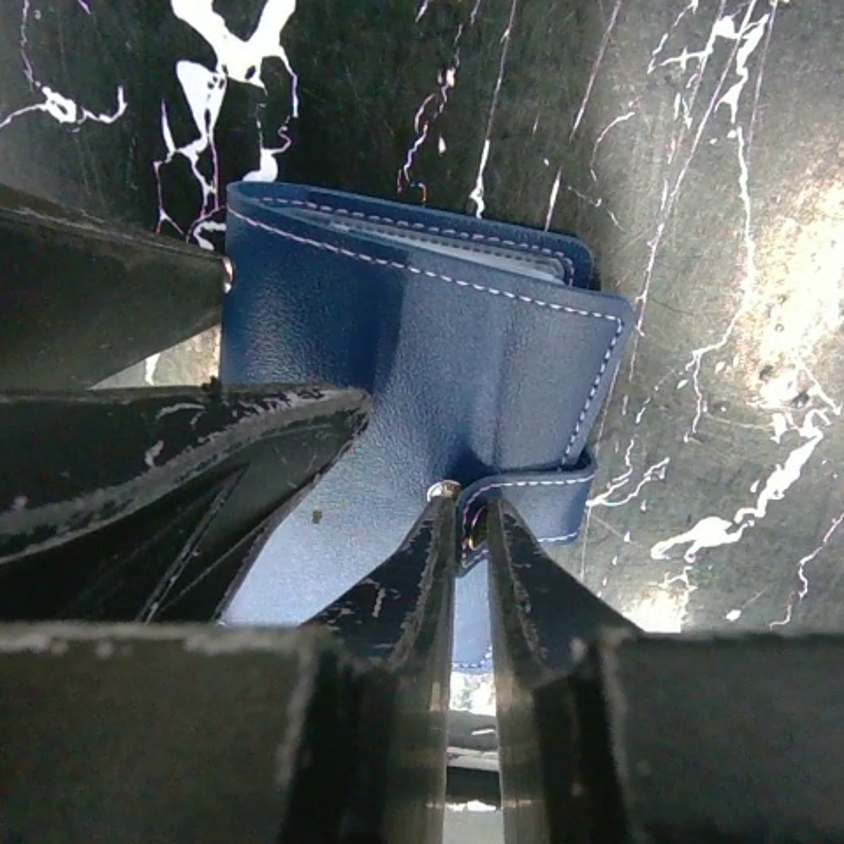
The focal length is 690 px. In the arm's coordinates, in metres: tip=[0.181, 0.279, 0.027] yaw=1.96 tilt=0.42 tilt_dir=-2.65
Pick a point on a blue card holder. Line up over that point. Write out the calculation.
Blue card holder: pixel (477, 333)
Going straight down, the gripper lands at: (473, 519)
Gap right in the picture ≈ 0.001 m
Gap up in the picture ≈ 0.042 m
Picture right, in the arm's axes = (cos(yaw), sin(yaw)) = (cos(1.96), sin(1.96)) = (-0.379, 0.925)
Picture up, in the arm's axes = (-sin(yaw), cos(yaw)) = (-0.925, -0.379)
Move = gap right · picture right + gap up · picture up = 0.001 · (-0.379, 0.925) + 0.042 · (-0.925, -0.379) = (-0.039, -0.015) m
Goal = tip + move = (0.181, 0.279) + (-0.039, -0.015) = (0.142, 0.264) m
Distance to move = √((-0.039)² + (-0.015)²) = 0.042 m
Lined up before the move (within 0.02 m)? 0.042 ≥ 0.02, so no
